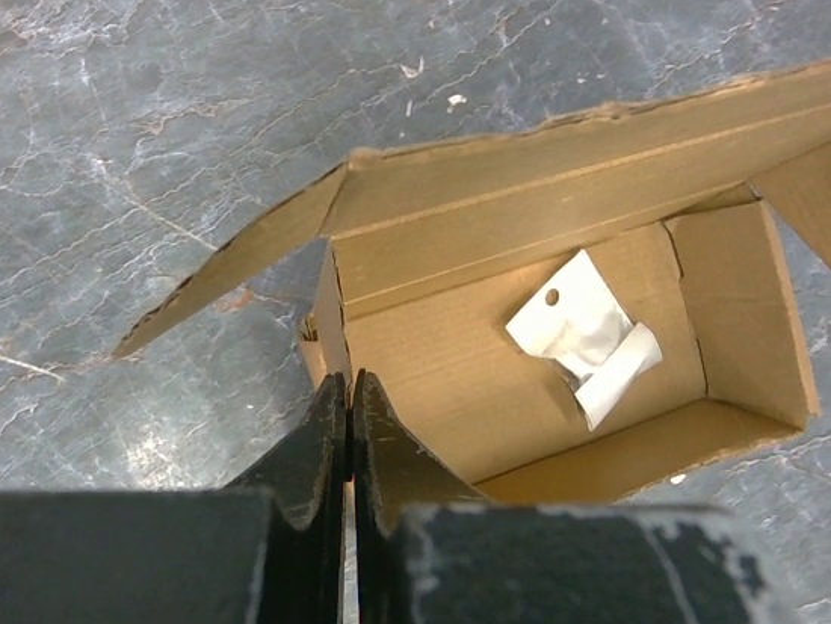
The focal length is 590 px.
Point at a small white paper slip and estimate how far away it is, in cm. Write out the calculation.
Location: (573, 324)
Opposite edges: (542, 287), (627, 387)
Size in the image = √((627 - 542)² + (387 - 287)²) = 131 px
Physical size ≈ 5.7 cm
Distance = focal length × physical size / size in the image = 590 × 5.7 / 131 = 25.7 cm
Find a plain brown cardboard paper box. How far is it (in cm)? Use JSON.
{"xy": [429, 274], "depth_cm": 20.6}
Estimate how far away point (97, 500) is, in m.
0.035
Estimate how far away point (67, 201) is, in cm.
24.5
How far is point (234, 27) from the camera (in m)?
0.262
